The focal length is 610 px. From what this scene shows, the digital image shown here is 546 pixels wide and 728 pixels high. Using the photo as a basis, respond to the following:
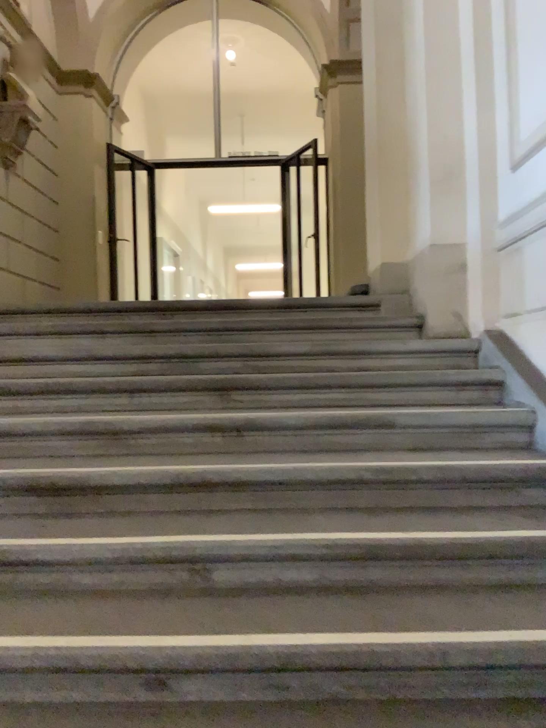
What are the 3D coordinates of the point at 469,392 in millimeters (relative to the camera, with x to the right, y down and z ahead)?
(814, 128, 2545)

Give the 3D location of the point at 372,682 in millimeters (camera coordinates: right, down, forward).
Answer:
(223, 727, 1383)

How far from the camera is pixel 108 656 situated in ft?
4.49

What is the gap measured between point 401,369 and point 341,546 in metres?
1.23

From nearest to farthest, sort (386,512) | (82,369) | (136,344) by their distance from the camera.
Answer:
(386,512)
(82,369)
(136,344)

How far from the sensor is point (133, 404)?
2531 mm

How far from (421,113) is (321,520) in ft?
7.48

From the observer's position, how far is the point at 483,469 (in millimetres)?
2021

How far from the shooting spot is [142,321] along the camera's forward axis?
132 inches

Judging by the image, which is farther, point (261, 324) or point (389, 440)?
point (261, 324)

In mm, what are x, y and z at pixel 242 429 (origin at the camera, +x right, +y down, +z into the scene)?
(-125, 261, 2361)

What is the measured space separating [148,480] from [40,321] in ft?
5.33

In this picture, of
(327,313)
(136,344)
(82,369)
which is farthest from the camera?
(327,313)

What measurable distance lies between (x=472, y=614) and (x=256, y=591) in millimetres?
559

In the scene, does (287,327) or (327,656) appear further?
(287,327)

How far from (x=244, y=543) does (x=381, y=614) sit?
0.42 m

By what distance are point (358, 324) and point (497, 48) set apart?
1450 millimetres

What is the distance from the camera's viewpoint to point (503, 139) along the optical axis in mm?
2742

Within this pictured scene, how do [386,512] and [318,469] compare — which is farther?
[318,469]

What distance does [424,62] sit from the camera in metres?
3.15

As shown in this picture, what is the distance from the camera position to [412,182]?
10.9 ft

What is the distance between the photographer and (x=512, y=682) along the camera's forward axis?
1365mm

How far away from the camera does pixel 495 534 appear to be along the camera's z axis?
5.52 feet
